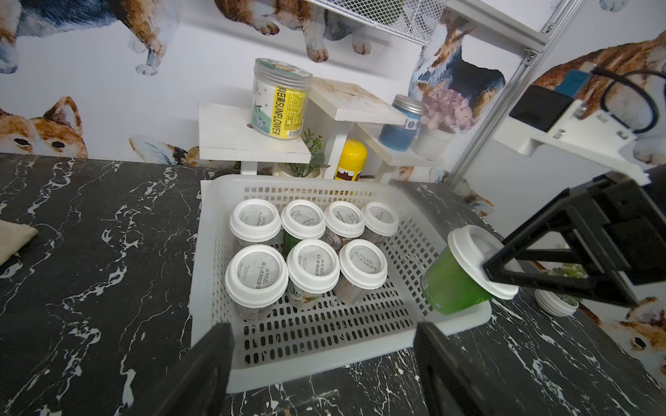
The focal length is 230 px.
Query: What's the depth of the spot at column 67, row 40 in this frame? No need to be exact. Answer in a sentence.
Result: The spot at column 67, row 40 appears at a camera distance of 36 cm.
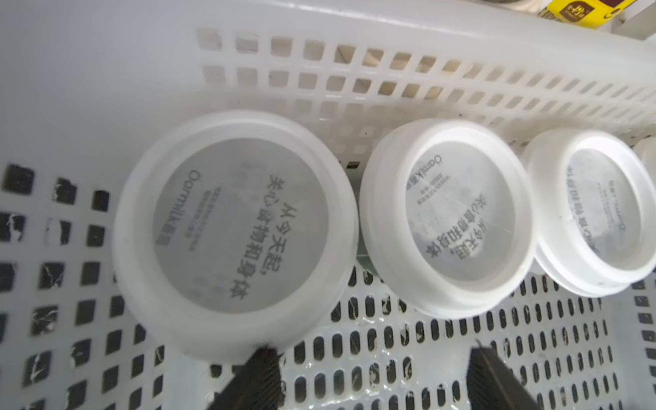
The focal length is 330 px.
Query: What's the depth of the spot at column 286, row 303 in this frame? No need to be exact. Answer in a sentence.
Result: The spot at column 286, row 303 appears at a camera distance of 10 cm.
